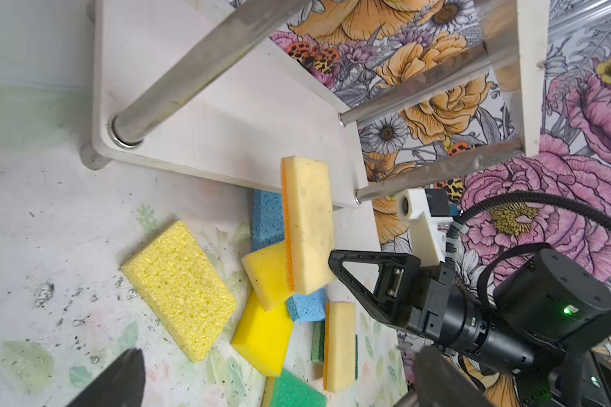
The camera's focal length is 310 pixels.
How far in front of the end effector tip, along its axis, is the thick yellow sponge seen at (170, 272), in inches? 7.3 inches.
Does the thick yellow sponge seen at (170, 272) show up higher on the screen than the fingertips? Yes.
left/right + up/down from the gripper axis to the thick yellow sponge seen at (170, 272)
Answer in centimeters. Left 11.4 centimeters, down 12.4 centimeters.
